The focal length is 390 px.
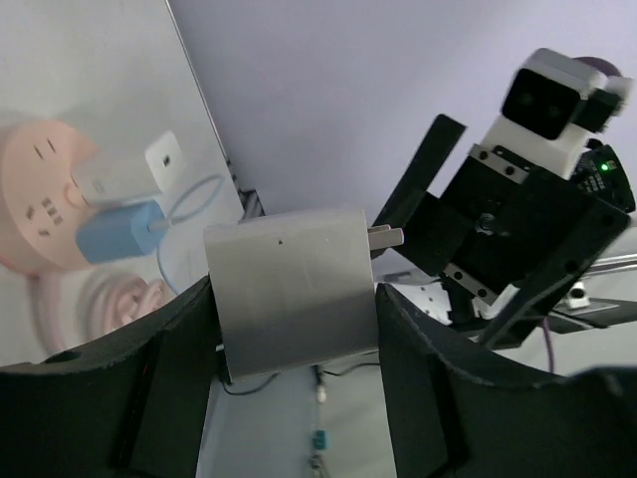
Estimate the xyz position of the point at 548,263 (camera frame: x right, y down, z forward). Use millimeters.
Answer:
(131, 12, 218)

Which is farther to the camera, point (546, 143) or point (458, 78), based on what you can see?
point (458, 78)

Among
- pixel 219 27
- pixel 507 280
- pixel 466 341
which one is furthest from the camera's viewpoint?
pixel 219 27

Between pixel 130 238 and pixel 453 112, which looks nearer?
pixel 130 238

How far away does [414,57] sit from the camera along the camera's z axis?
2.036 feet

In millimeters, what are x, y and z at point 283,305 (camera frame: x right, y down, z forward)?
(-12, 22, 133)

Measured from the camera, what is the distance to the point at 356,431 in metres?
1.347

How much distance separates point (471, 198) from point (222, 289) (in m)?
0.208

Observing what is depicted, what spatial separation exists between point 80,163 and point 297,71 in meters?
0.456

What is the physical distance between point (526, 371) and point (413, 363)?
25 mm

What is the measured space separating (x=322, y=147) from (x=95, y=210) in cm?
49.3

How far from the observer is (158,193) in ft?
0.868

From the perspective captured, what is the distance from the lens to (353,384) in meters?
1.208

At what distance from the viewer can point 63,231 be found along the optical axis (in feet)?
0.800

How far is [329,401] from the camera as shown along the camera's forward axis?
123.8cm

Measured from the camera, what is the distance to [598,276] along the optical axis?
88.7 cm

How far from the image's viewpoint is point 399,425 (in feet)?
0.328
